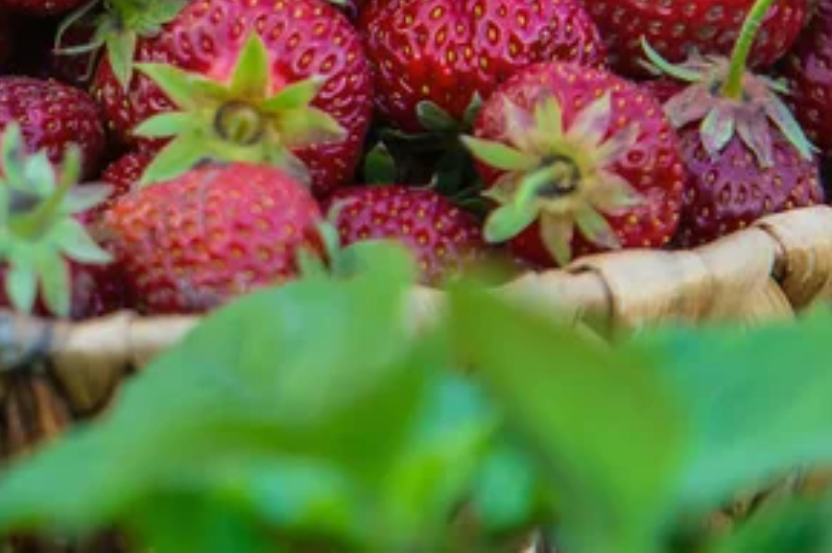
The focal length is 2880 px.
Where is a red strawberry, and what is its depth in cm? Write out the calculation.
Pixel: (249, 84)
Edge pixels: (99, 87), (372, 84)
Size in the image = √((372 − 99)² + (87 − 84)²) = 273 px
Actual size ≈ 3.5 cm
Distance = focal length × actual size / size in the image = 2880 × 3.5 / 273 = 36.9 cm
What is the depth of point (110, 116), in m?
0.39
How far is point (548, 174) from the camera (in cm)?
36.3
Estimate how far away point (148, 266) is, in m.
0.35
